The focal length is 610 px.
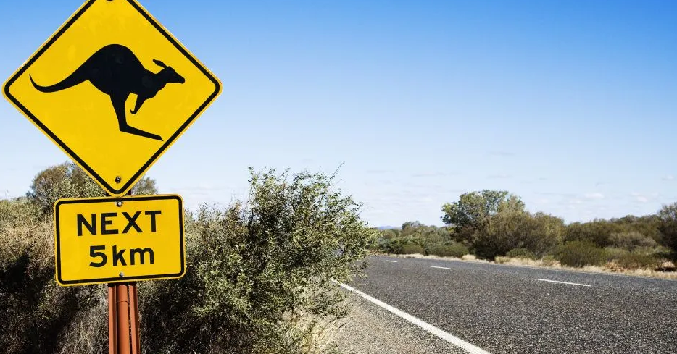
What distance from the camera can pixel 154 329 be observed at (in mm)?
4819

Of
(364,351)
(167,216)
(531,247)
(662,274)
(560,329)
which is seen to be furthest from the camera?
(531,247)

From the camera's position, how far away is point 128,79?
3.01m

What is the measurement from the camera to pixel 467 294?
440 inches

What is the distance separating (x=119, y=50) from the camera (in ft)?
9.97

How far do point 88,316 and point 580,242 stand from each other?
97.7ft

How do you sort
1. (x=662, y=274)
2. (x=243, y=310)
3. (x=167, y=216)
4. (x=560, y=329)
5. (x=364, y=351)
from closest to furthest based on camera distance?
1. (x=167, y=216)
2. (x=243, y=310)
3. (x=364, y=351)
4. (x=560, y=329)
5. (x=662, y=274)

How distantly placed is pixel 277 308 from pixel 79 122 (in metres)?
2.34

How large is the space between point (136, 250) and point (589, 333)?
19.6 feet

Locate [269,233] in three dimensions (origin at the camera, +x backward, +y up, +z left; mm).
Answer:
(-4830, -453, 556)

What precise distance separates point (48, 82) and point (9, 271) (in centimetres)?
241

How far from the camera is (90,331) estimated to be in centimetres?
454

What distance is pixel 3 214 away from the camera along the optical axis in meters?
5.93

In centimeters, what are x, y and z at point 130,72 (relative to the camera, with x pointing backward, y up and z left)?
(-302, 54, 106)

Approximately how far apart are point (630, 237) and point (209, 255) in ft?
138

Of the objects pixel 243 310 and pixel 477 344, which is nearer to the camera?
pixel 243 310

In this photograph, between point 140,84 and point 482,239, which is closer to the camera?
point 140,84

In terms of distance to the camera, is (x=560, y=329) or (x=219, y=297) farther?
(x=560, y=329)

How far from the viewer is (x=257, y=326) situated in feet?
15.3

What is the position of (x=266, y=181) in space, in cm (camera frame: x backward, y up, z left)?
(-494, -4, 59)

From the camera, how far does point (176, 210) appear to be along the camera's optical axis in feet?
9.53

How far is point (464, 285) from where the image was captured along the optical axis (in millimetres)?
12721

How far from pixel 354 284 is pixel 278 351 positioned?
8.58m
